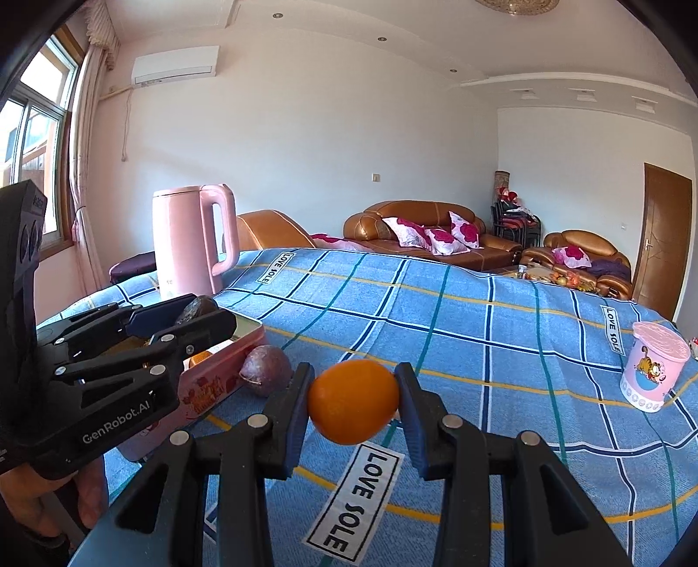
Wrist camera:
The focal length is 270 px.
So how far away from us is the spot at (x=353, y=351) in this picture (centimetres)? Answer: 30.4cm or so.
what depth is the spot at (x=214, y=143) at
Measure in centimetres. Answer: Approximately 179.3cm.
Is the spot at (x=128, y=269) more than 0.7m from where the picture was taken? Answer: yes
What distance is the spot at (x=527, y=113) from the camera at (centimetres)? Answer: I'd say 281.7cm.
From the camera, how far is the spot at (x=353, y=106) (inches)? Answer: 88.9in from the camera.
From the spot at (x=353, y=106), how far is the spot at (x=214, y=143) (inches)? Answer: Approximately 56.9in.
